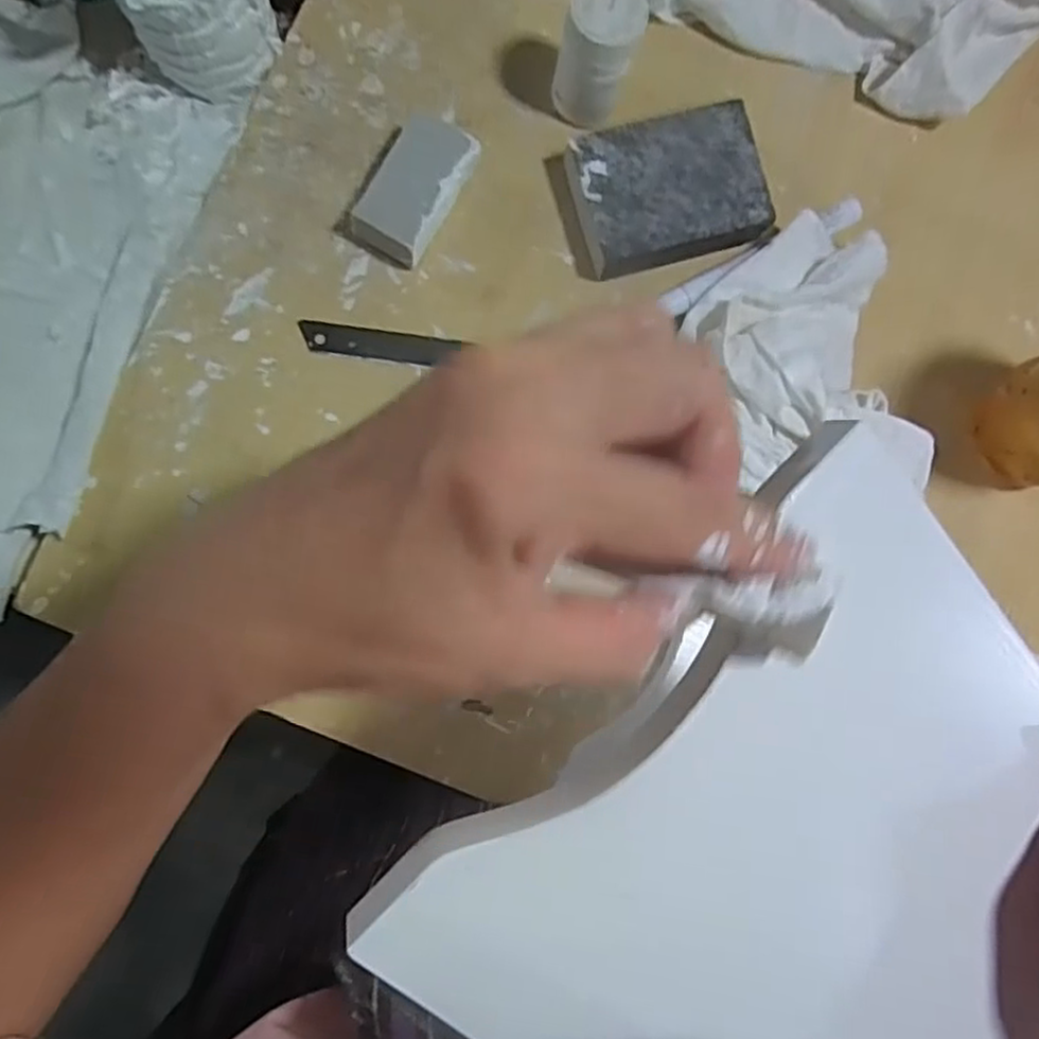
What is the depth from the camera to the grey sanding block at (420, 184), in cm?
37.7
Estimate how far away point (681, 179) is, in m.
0.382
